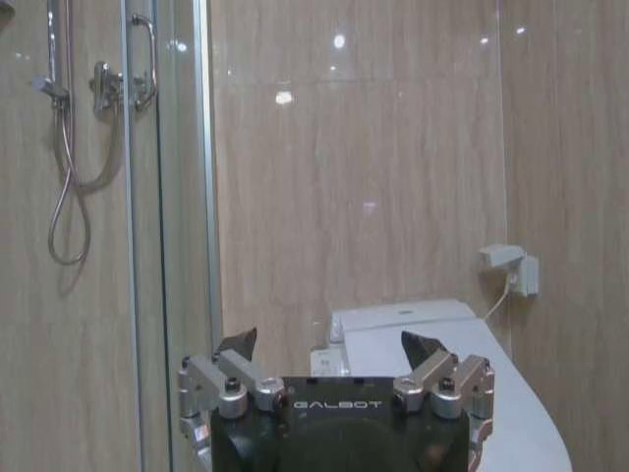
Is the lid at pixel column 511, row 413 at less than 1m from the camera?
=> yes
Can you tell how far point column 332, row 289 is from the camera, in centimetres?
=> approx. 109.6cm
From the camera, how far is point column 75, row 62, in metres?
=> approx. 1.010m
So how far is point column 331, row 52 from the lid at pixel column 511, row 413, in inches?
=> approx. 38.5in
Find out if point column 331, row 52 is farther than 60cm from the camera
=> yes
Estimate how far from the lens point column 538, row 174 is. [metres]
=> approx. 0.984m
